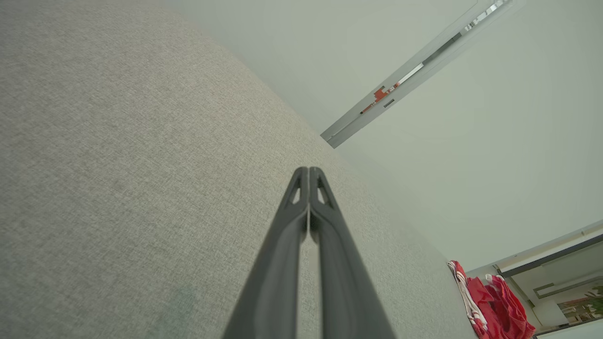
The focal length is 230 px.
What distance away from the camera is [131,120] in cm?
19.3

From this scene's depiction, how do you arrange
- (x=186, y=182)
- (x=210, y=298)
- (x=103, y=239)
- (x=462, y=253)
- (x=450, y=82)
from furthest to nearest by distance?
(x=462, y=253)
(x=450, y=82)
(x=186, y=182)
(x=210, y=298)
(x=103, y=239)

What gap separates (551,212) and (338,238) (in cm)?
123.1

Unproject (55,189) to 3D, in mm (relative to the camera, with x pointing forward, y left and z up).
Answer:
(134, 153, -17)

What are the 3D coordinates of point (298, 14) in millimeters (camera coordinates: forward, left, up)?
(620, 11, 403)

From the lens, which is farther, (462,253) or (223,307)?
(462,253)

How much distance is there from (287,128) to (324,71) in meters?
0.39

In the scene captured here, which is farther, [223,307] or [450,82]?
[450,82]

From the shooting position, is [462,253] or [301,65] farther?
[462,253]

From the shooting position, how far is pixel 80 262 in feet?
0.41

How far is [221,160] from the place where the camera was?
235mm

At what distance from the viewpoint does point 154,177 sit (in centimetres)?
18.0

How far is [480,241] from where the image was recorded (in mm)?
968

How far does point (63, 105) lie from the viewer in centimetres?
16.2

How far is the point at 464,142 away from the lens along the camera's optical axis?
0.75 metres

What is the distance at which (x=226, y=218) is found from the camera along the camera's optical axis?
0.666ft

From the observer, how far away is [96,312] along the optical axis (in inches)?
4.75

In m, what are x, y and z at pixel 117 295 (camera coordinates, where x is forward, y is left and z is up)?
(0.130, 0.110, -0.079)

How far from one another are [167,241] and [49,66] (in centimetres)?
17.2

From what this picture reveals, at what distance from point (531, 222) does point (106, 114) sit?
1.31 metres

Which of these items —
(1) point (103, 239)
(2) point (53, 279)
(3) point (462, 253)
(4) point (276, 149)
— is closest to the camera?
(2) point (53, 279)

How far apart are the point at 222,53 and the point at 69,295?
37.5 cm

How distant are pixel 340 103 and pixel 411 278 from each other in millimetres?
529
